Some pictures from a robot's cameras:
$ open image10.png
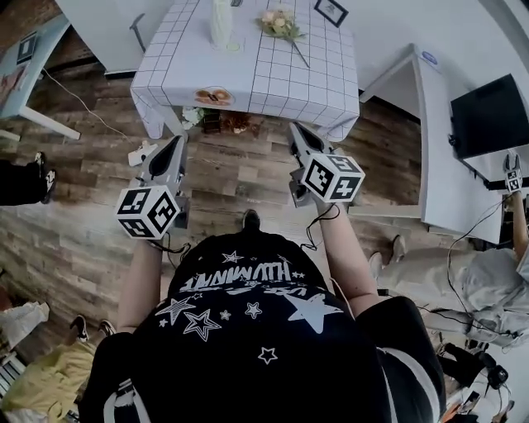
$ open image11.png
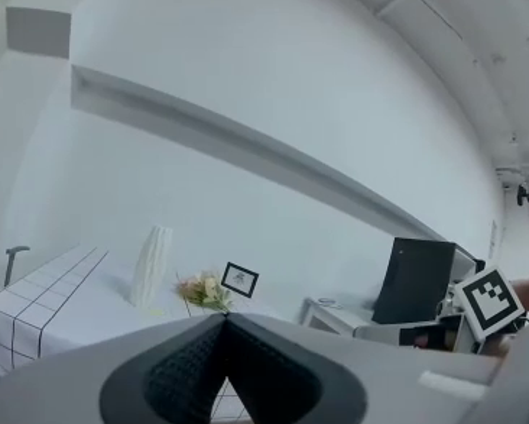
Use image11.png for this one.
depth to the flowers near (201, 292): 0.612 meters
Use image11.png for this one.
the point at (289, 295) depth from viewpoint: 1.235 meters
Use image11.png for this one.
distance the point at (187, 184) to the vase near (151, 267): 0.604 meters
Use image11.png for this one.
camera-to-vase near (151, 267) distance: 0.462 meters
